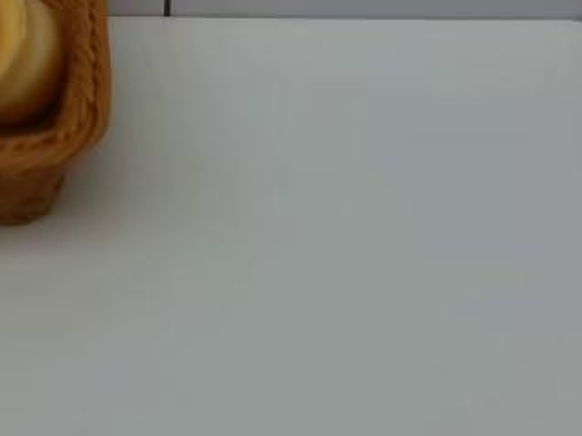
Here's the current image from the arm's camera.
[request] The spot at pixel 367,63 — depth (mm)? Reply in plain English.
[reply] The spot at pixel 367,63 sits 680 mm from the camera.
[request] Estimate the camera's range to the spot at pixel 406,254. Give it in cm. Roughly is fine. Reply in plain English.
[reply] From where the picture was taken, the spot at pixel 406,254 is about 56 cm away.
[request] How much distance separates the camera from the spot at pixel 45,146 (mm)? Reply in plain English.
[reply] The camera is separated from the spot at pixel 45,146 by 489 mm.
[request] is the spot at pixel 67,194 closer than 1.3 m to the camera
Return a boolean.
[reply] True
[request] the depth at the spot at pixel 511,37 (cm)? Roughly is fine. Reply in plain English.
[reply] The distance between the lens and the spot at pixel 511,37 is 71 cm.
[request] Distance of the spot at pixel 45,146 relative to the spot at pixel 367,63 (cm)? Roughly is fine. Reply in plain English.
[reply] Straight-line distance, the spot at pixel 367,63 to the spot at pixel 45,146: 25 cm.
